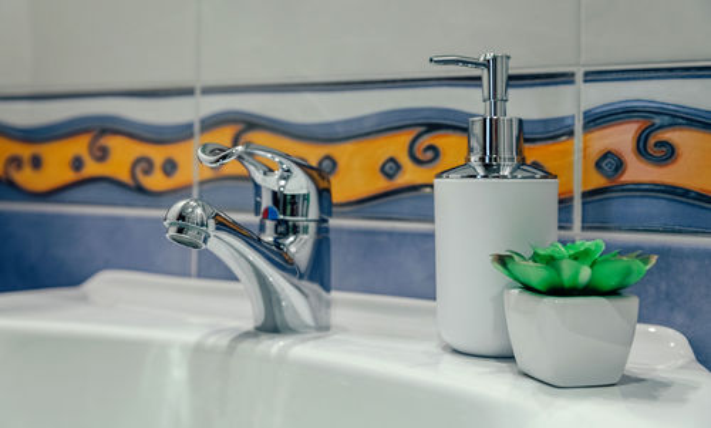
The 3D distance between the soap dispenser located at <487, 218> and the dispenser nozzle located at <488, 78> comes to 86 mm.
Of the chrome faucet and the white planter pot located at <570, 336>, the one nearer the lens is the white planter pot.
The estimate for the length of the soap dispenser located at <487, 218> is 177 mm.
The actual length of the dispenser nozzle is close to 51 mm.
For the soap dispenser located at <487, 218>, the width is 71 mm.
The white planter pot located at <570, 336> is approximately 66 mm in width.
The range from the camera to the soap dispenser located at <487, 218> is 675 mm.
